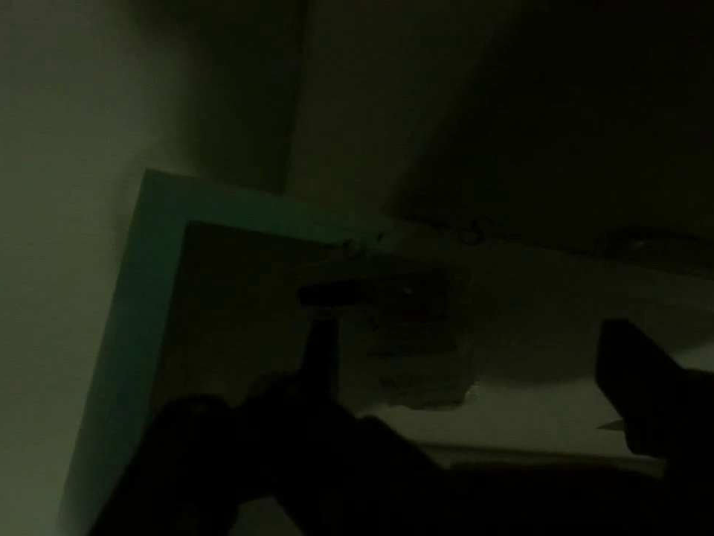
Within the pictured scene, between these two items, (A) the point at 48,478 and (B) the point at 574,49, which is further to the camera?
(A) the point at 48,478

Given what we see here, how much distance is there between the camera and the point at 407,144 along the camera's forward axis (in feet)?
0.429

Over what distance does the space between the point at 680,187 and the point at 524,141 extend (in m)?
0.047

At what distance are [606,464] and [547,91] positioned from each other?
57.1cm

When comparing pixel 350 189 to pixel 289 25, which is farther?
pixel 350 189

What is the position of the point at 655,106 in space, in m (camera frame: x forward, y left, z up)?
(0.114, -0.063, 0.034)

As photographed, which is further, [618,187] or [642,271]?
[642,271]

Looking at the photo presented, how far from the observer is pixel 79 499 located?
115 mm

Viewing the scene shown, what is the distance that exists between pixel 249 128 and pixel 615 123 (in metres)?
0.083

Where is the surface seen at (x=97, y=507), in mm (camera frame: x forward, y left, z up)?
(115, 54, -50)

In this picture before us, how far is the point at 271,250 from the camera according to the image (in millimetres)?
152

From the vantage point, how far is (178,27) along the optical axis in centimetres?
10.5

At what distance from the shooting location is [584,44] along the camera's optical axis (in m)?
0.100

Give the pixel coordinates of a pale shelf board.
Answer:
[530, 417]

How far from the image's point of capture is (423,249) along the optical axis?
15.7cm

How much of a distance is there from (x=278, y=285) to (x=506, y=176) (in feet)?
0.247

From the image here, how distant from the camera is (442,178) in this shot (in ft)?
0.466

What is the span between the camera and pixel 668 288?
0.602 feet
